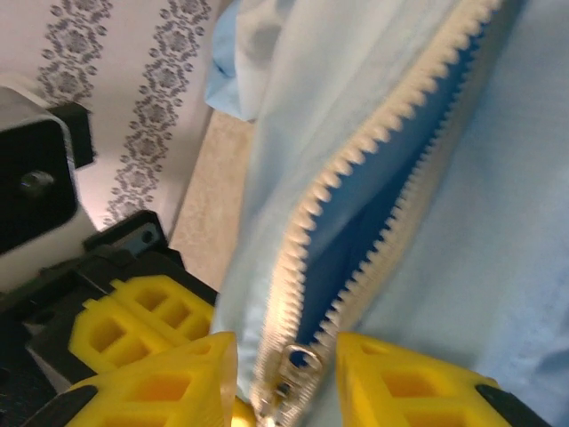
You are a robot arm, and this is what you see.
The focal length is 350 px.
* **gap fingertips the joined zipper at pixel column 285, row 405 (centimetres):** 1.7
